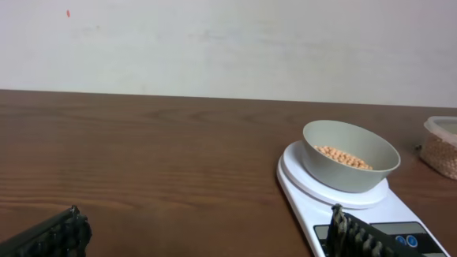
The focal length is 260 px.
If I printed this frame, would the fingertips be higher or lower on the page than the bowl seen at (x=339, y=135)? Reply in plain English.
The fingertips are lower in the frame.
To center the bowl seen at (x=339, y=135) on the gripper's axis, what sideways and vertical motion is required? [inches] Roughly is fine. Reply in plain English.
The in-plane displacement from the gripper axis to the bowl seen at (x=339, y=135) amounts to 8in right and 4in down.
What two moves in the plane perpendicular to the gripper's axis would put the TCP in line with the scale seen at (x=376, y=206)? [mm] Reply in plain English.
The sideways and vertical offset from the gripper's axis to the scale seen at (x=376, y=206) is 209mm right and 149mm down.
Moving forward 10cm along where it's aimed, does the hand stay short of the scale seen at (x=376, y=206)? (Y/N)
Y
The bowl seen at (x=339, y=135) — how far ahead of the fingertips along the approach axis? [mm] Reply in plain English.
Moving straight along its axis, the tool tip reaches the level of the bowl seen at (x=339, y=135) after 276mm.
